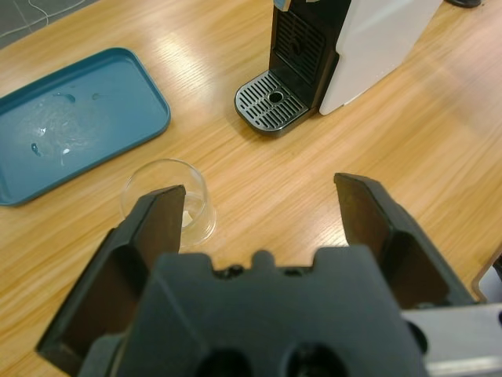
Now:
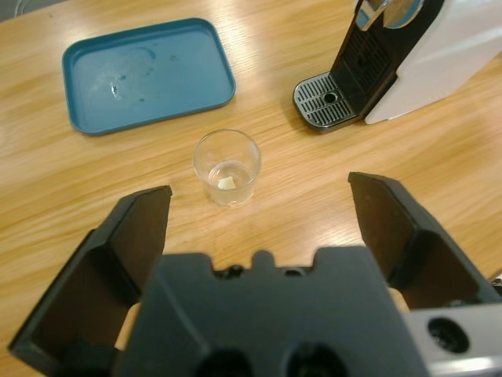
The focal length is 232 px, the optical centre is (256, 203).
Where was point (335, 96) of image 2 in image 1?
[281, 94]
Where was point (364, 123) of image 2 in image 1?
[320, 115]
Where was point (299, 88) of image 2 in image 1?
[239, 95]
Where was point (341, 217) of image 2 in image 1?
[321, 223]
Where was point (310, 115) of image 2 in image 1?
[258, 120]
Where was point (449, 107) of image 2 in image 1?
[404, 77]
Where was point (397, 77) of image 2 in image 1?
[338, 55]
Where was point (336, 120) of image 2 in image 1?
[288, 119]
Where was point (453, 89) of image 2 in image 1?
[403, 57]
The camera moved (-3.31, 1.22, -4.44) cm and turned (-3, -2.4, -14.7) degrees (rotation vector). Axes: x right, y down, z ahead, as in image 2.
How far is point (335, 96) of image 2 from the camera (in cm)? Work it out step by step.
Match in image 1: (281, 94)
Lens distortion: small
Without the rotation = (281, 94) rotated by (3, 2.4, 14.7) degrees = (321, 90)
Shift in x = 321 − 335 = -14 px
Pixels from centre = 321 − 256 = 65 px
Depth = (focal length × move right − pixels from centre × move ahead) ÷ shift = (232 × (-3.31) − 65 × (-4.44)) ÷ (-14) = (-767.92 − (-288.6)) ÷ (-14) = -479.32 ÷ (-14) = 34.2 cm
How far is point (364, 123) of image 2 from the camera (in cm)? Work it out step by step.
Match in image 1: (320, 115)
Lens distortion: small
Without the rotation = (320, 115) rotated by (3, 2.4, 14.7) degrees = (355, 121)
Shift in x = 355 − 364 = -9 px, too small to triangulate
Depth by eye ≈ 36.5 cm
